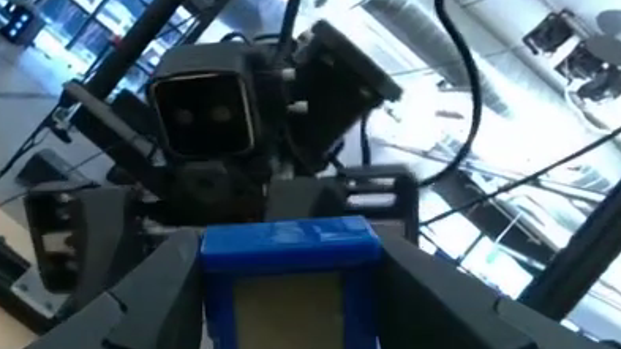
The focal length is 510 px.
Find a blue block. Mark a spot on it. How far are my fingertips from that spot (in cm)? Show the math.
Where the fingertips would meet: pixel (284, 248), depth ≈ 11.0 cm
Blue block: pixel (286, 269), depth ≈ 9.3 cm
Forward = object depth − fingertip depth = 9.3 − 11.0 = -1.7 cm
Right of the fingertips ≈ -0.1 cm
Down from the fingertips ≈ 0.1 cm
Total distance = √(forward² + right² + down²) = √((-1.7)² + (-0.1)² + 0.1²) = 1.7 cm
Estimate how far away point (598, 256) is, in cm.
51.1
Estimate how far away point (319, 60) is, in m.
0.277
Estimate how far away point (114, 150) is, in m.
0.945
